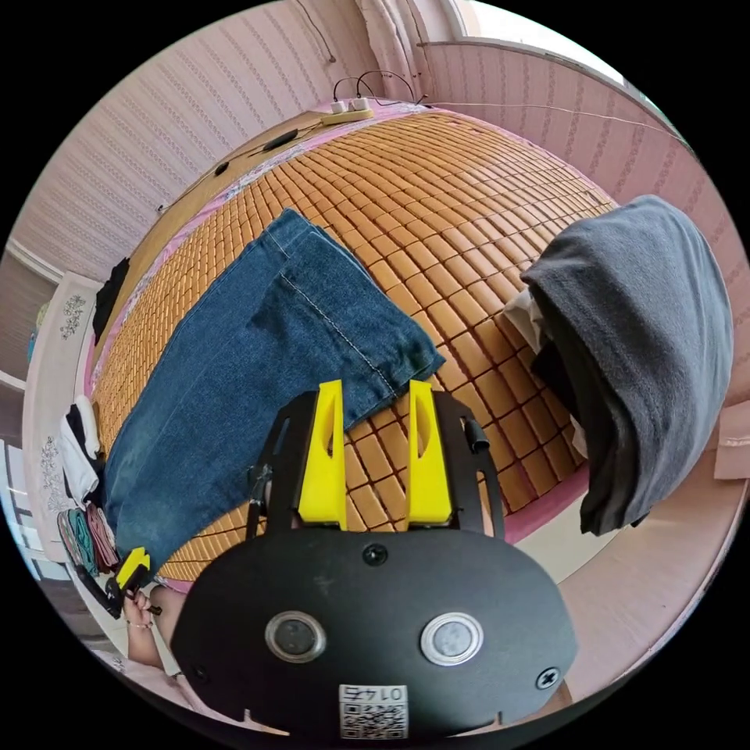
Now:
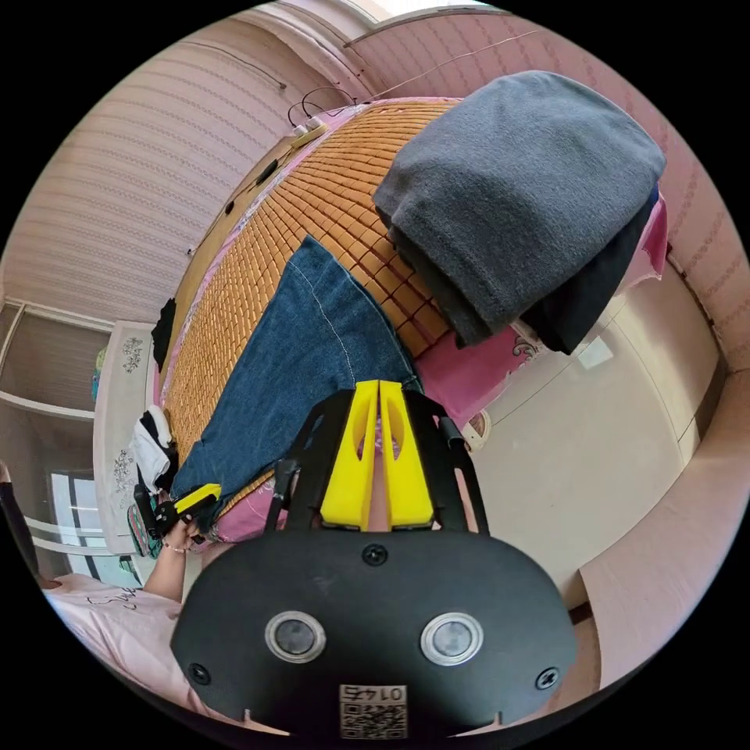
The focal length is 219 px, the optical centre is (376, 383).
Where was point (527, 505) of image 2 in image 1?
hidden
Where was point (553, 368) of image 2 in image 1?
hidden
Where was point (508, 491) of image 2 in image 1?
hidden
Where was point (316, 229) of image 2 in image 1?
[361, 241]
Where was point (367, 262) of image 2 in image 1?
[465, 348]
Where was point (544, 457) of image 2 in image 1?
hidden
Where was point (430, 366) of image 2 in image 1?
[524, 519]
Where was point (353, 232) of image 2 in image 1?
[437, 279]
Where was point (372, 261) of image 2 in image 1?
[472, 349]
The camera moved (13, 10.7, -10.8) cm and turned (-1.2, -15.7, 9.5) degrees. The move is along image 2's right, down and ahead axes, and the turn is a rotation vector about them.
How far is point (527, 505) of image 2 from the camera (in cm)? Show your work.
In image 1: hidden, so can't triangulate
Depth ≈ 51.4 cm
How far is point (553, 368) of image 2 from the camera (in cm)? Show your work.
In image 1: hidden, so can't triangulate
Depth ≈ 54.1 cm
